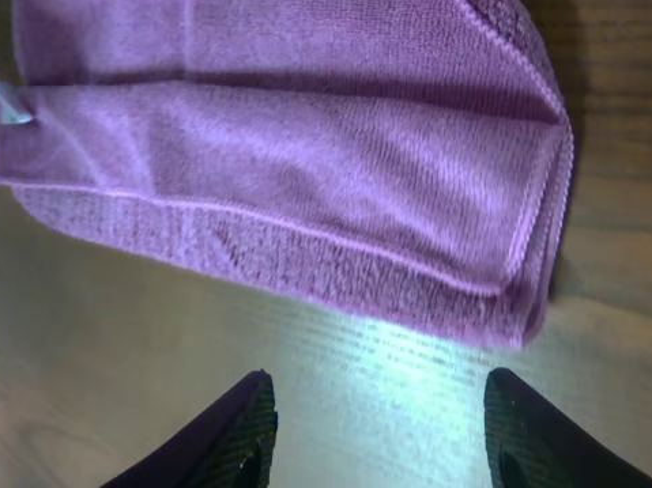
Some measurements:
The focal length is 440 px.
Operator: In the camera's view, which way, left or right, should the small white tag at [2, 91] be pushed to move it away from the gripper?
Options: right | left
Robot: left
Operator: For a narrow frame that holds only half the photo, right or left, which half should go in so the small white tag at [2, 91] is included?
Options: right | left
Robot: left
